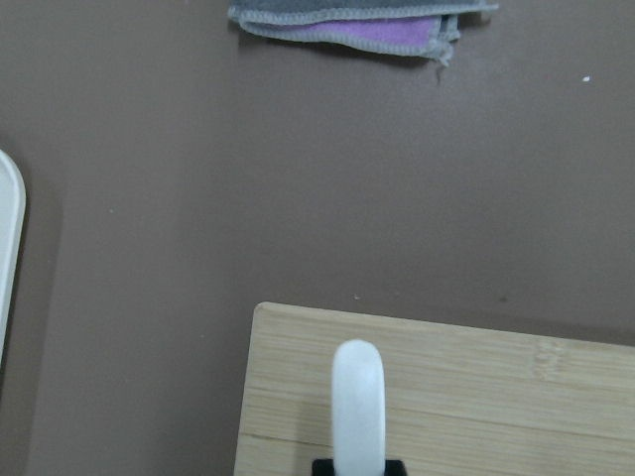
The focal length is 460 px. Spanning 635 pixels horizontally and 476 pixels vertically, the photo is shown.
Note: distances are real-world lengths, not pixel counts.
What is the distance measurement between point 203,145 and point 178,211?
4.0 cm

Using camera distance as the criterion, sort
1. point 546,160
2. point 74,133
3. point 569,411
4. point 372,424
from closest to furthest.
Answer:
point 372,424 < point 569,411 < point 546,160 < point 74,133

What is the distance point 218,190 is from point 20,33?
0.500 ft

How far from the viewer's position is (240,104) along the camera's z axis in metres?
0.25

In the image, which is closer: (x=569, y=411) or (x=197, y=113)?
(x=569, y=411)

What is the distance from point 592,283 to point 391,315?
104 mm

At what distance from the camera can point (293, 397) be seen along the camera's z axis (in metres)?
0.23

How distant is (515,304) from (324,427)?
115 millimetres

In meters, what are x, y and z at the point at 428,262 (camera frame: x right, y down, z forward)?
(0.058, 0.014, 0.241)

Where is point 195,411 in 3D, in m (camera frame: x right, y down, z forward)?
(-0.066, 0.093, 0.245)

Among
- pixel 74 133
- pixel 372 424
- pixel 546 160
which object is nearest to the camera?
pixel 372 424

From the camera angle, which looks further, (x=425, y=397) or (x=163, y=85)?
(x=163, y=85)

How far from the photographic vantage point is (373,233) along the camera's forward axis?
24.5 centimetres

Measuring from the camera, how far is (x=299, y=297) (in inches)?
9.65

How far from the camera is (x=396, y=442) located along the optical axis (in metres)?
0.22

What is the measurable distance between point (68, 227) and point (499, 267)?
0.24 m

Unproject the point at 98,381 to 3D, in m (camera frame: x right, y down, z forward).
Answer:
(-0.120, 0.079, 0.251)

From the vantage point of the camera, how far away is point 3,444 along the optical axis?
0.827ft

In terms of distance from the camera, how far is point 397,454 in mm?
221

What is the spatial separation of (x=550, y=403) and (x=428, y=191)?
0.12 meters

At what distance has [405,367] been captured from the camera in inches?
8.82

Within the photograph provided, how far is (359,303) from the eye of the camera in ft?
0.80
